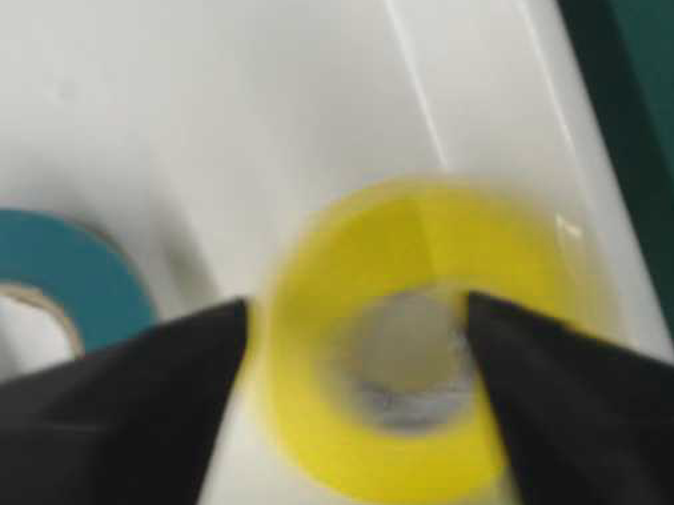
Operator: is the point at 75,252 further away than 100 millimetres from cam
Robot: Yes.
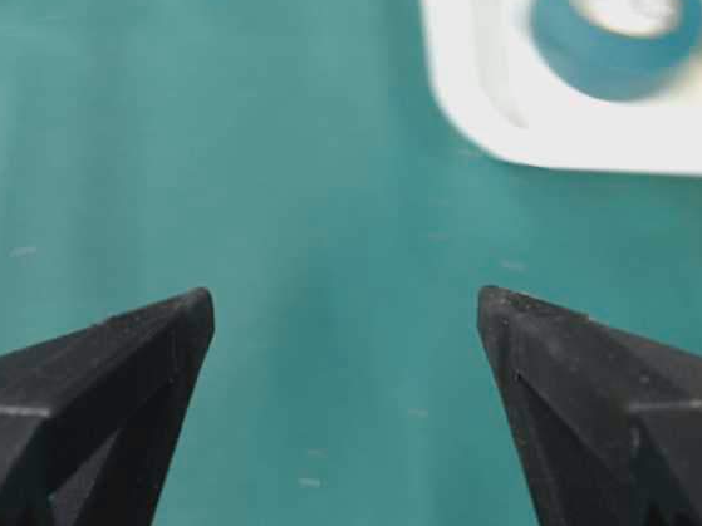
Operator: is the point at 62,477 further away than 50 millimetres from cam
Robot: Yes.
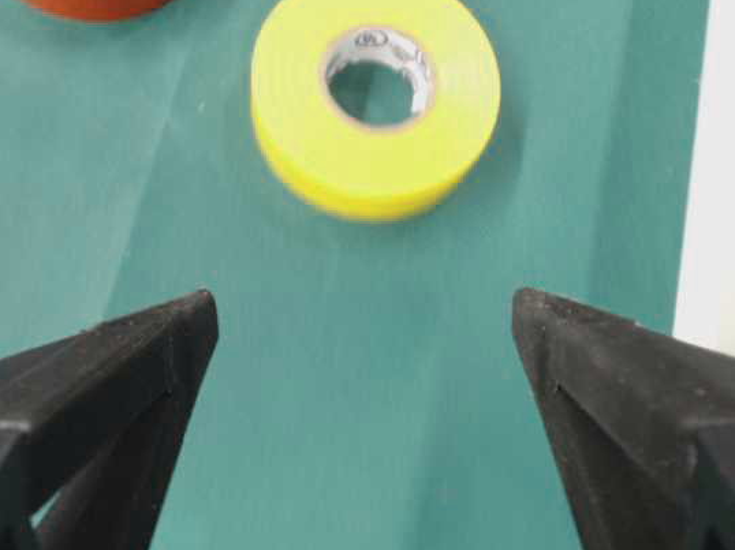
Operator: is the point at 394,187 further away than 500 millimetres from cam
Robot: No.
